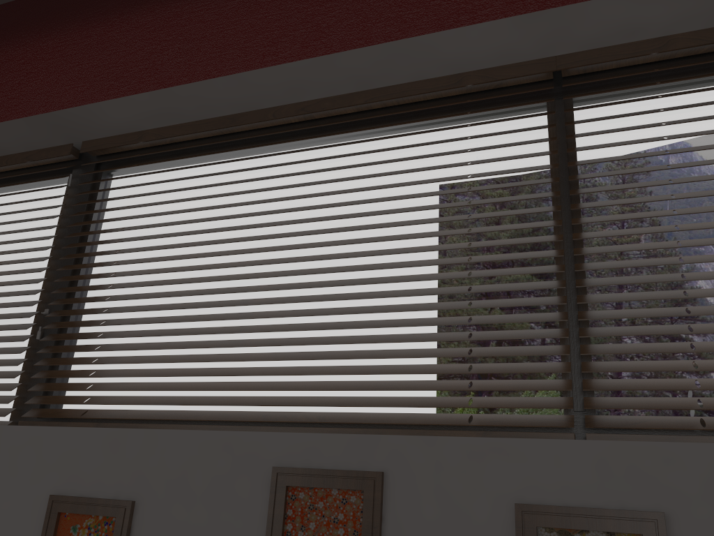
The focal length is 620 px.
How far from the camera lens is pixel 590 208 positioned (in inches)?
54.6

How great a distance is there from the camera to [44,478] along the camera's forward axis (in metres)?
1.24

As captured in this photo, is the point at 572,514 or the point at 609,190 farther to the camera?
the point at 609,190

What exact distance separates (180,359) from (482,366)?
0.76m

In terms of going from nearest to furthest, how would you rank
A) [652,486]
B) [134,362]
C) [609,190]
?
[652,486] → [609,190] → [134,362]

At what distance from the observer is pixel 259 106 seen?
5.64 ft

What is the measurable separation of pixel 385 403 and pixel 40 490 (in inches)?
28.3

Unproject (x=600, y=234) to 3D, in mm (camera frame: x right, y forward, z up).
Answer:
(511, 1297, 71)

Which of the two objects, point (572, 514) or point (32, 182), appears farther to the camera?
point (32, 182)

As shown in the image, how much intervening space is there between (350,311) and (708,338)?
74cm

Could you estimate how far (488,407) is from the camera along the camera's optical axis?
1.24 m

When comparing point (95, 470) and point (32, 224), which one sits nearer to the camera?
point (95, 470)

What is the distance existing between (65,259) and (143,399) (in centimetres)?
58

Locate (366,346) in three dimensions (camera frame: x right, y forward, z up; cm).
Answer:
(2, 146, -19)

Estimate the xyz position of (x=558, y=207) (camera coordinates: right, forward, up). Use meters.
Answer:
(0.44, 1.35, 0.13)

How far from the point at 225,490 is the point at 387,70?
1040mm

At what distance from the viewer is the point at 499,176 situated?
1.49 m

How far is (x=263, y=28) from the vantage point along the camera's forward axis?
1.61m

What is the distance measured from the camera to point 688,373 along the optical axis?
1204mm

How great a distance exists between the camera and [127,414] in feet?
5.12

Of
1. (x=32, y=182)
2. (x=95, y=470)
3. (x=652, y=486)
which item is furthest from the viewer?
(x=32, y=182)

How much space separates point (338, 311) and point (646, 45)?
918 mm

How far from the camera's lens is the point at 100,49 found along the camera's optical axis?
71.9 inches
